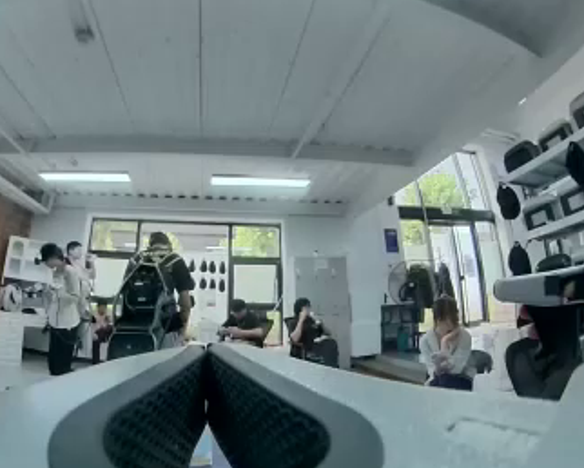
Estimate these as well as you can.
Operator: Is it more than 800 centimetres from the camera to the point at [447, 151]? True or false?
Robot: False.
